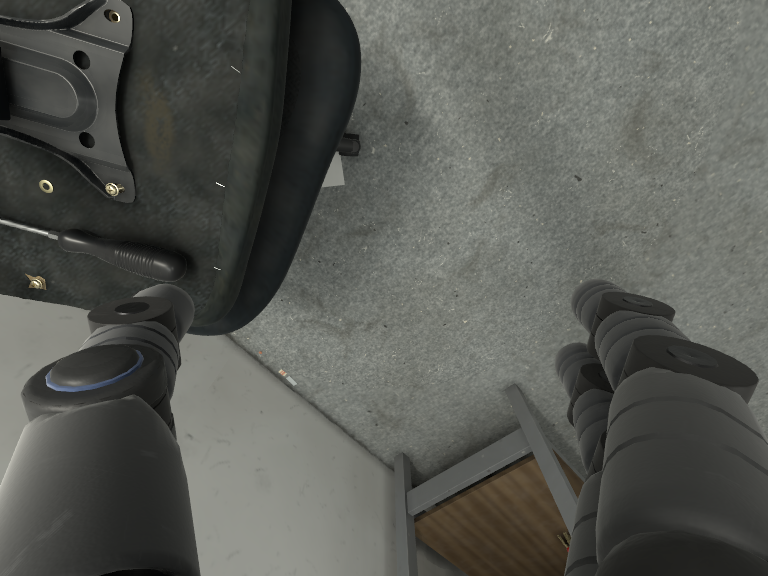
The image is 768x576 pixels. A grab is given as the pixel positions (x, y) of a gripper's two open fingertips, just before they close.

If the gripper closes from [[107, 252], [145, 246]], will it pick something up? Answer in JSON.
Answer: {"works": false, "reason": "too_narrow"}

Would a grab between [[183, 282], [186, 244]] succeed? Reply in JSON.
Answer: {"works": false, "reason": "off_balance"}

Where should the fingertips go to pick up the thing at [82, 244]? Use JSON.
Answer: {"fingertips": [[141, 223], [149, 282]]}

